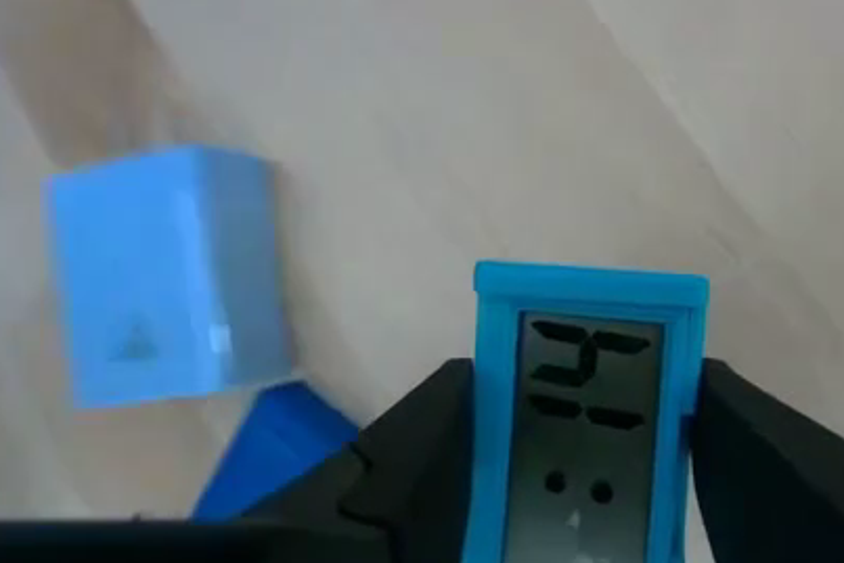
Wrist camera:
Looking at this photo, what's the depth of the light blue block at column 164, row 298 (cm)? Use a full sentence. Along the camera's viewing axis, the light blue block at column 164, row 298 is 15.0 centimetres out.
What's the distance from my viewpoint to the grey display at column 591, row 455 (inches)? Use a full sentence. The distance between the lens and the grey display at column 591, row 455 is 3.9 inches.
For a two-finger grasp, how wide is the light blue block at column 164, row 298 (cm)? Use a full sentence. The light blue block at column 164, row 298 has a width of 5.1 centimetres.
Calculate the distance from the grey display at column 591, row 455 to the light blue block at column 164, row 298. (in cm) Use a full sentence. distance from the grey display at column 591, row 455 to the light blue block at column 164, row 298 is roughly 10.5 centimetres
